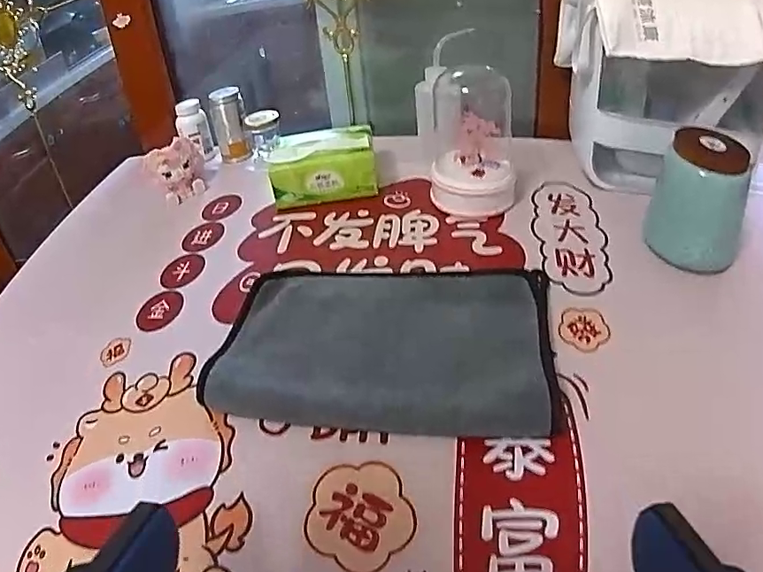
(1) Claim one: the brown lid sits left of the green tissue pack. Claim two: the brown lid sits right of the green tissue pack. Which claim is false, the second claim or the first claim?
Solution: the first claim
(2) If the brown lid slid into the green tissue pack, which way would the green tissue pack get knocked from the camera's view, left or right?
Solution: left
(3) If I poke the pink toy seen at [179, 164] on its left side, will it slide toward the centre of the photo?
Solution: yes
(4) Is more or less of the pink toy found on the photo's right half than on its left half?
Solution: less
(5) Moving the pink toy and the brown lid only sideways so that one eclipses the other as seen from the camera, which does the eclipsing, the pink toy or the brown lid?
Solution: the brown lid
